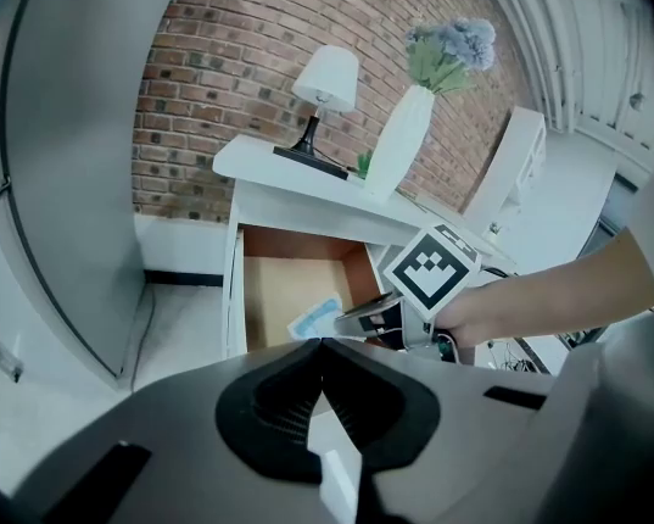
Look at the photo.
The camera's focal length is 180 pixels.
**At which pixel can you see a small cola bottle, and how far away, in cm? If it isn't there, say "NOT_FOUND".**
NOT_FOUND

**Give a pixel on the crumpled white-and-blue packet, and its distance along the optical axis in cm. If it isn't there, say "NOT_FOUND".**
<316, 321>, 25.9 centimetres

